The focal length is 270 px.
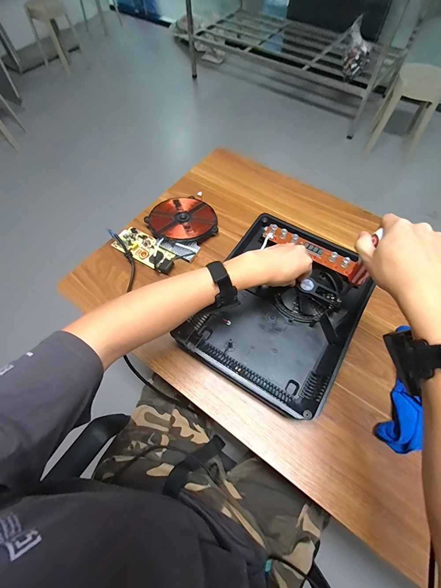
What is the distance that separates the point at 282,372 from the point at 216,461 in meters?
0.297

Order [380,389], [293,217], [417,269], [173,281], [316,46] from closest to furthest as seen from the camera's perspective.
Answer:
1. [417,269]
2. [173,281]
3. [380,389]
4. [293,217]
5. [316,46]

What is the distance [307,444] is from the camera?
0.438 metres

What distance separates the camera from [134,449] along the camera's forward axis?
59.5 cm

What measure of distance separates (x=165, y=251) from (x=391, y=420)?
538 millimetres

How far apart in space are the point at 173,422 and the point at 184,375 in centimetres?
19.0

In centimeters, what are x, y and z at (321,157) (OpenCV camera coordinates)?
(82.3, -111.3, 221.2)

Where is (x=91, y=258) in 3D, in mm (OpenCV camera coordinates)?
(-298, -81, 628)

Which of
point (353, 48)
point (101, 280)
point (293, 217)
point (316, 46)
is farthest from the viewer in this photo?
point (316, 46)

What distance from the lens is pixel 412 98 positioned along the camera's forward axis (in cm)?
159.8

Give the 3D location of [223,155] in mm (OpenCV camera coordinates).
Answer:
(9, -393, 771)

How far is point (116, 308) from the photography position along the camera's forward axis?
0.335 m

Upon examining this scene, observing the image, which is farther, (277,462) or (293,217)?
(293,217)

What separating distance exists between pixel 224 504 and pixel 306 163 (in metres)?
2.442

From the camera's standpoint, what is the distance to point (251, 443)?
17.36 inches

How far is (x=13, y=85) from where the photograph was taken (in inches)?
79.87

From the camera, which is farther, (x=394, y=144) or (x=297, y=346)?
(x=394, y=144)

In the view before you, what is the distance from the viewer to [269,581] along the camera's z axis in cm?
48.5

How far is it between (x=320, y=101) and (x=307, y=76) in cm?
19.9

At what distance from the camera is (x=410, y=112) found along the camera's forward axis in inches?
70.67

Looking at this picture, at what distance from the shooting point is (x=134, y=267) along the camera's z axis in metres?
0.604

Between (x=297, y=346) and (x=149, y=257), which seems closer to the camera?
(x=297, y=346)

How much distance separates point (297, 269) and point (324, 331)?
0.148 metres
